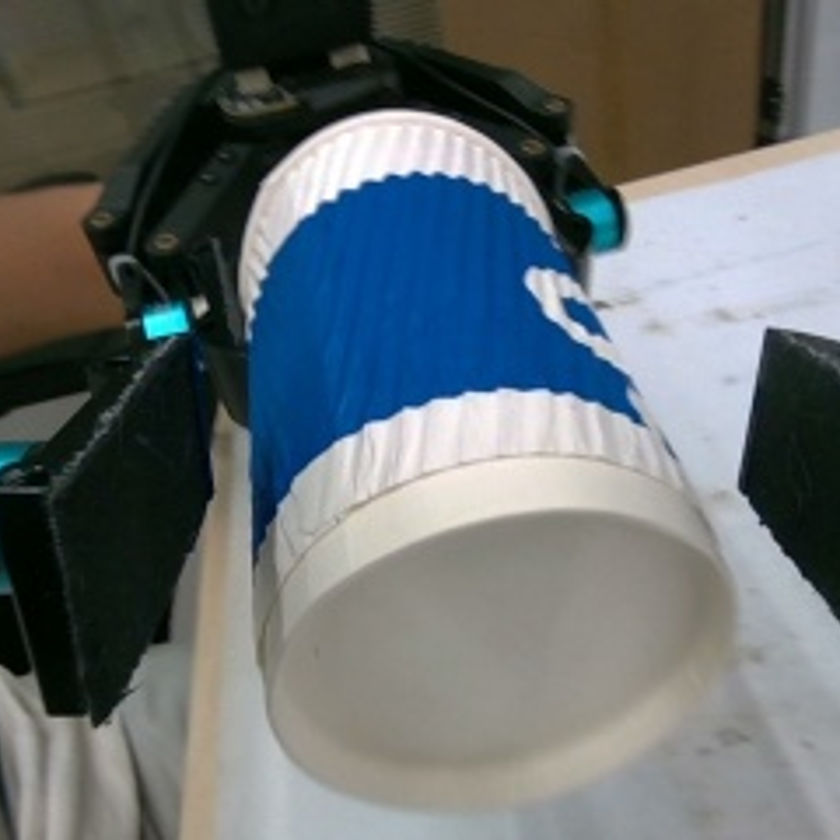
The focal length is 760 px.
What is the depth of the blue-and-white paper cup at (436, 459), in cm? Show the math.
True size ≈ 5.4 cm
Edge pixels: (253, 467), (666, 450)
Apparent size = sqrt((666 - 253)^2 + (467 - 450)^2) = 413 px
Depth = focal length * true size / apparent size = 760 * 5.4 / 413 = 9.9 cm
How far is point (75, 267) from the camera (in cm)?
38.1
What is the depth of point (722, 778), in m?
0.22
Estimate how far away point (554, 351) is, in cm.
10.3
